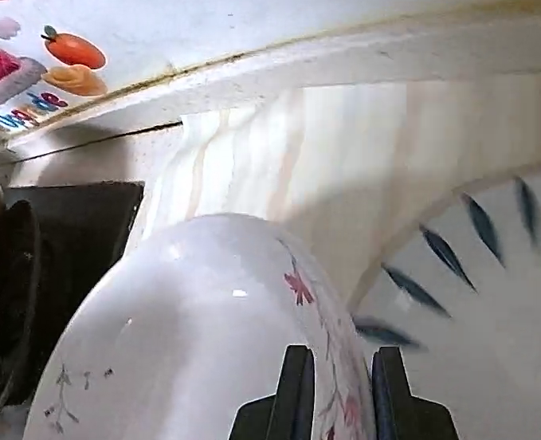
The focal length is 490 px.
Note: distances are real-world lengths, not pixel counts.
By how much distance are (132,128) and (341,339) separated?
39.7cm

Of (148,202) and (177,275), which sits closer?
(177,275)

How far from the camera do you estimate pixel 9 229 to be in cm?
42.0

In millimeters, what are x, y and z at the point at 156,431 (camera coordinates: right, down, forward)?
(-51, 89, 194)

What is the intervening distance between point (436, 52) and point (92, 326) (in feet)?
0.734

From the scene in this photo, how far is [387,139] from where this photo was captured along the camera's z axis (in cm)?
26.6

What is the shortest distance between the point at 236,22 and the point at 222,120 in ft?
0.318

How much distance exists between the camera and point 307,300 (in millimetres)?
145

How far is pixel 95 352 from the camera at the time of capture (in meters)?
0.227

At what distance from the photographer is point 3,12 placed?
32.8cm

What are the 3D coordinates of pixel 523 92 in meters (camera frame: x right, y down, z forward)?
(0.126, -0.066, 0.219)

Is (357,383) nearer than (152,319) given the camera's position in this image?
Yes

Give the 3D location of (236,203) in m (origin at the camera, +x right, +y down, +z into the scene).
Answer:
(-0.023, -0.011, 0.334)

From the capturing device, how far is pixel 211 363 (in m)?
0.187

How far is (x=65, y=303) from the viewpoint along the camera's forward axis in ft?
1.451

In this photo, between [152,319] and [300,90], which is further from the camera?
[300,90]

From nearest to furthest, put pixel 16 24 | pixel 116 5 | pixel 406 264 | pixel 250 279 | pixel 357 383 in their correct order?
pixel 357 383, pixel 250 279, pixel 406 264, pixel 116 5, pixel 16 24

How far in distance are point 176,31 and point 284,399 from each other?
0.920 ft

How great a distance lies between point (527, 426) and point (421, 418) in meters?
0.118

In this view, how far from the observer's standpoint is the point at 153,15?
0.301 metres

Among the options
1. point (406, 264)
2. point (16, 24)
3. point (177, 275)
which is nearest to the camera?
point (177, 275)

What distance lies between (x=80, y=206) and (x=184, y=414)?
36.1 cm

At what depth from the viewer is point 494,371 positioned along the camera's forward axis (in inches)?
7.32
